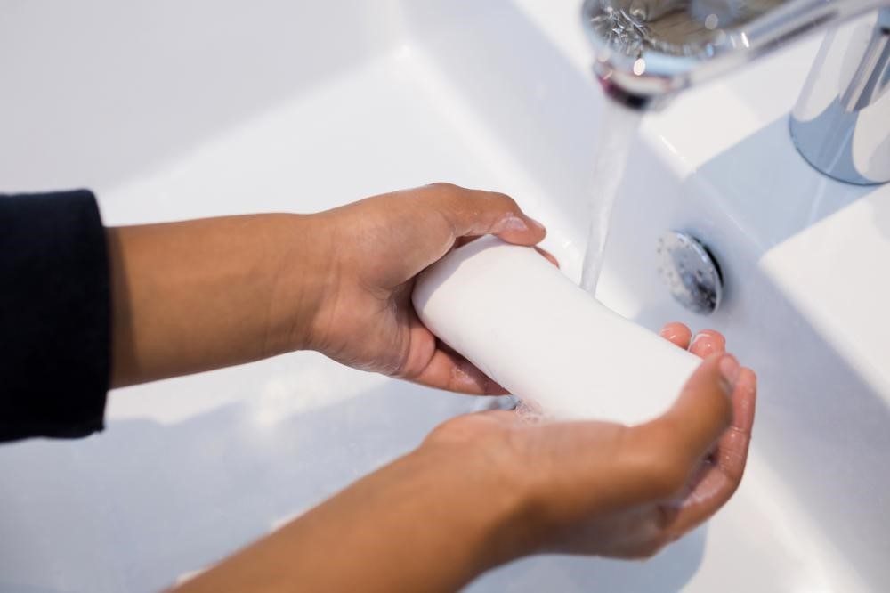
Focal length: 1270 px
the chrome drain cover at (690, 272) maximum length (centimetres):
3.0
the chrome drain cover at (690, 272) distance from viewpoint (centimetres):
41.3
